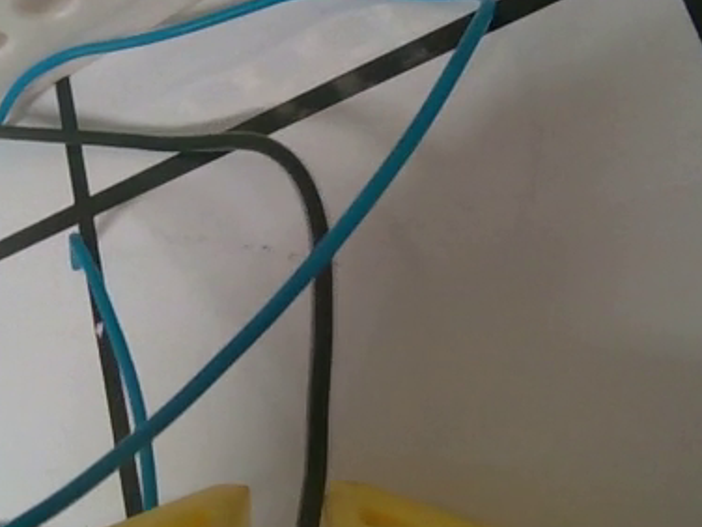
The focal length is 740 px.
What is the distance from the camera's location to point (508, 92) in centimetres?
10.0

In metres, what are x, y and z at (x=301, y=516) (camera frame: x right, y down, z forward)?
(-0.007, 0.036, 0.106)

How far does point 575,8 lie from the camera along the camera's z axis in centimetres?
9.8

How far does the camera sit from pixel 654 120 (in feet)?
0.30

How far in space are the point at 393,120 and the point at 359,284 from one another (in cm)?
2.4

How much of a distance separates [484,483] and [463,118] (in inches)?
1.89

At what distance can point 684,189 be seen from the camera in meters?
0.09

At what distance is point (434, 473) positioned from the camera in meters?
0.10

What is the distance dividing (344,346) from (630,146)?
4.5 centimetres

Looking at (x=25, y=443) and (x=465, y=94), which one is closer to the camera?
(x=465, y=94)

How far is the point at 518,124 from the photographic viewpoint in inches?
3.91

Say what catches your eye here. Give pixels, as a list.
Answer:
- black cable [323,283]
- blue cable [245,337]

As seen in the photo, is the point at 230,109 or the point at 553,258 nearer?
the point at 553,258

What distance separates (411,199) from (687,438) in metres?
0.04

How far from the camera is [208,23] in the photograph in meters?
0.12

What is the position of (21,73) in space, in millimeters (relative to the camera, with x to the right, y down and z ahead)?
(-60, -34, 127)

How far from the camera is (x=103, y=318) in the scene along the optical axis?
12.5 cm
